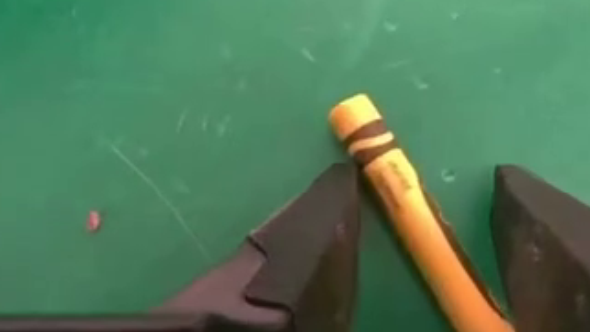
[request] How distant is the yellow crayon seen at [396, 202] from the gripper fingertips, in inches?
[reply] about 0.5 inches
